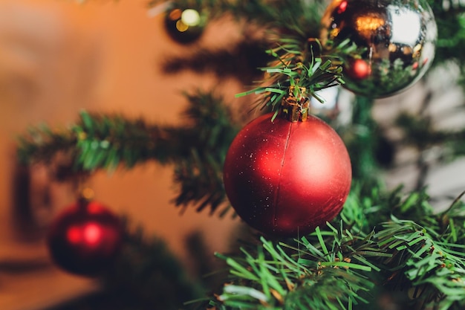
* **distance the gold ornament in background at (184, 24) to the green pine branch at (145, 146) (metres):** 0.128
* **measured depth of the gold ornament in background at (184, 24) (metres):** 0.611
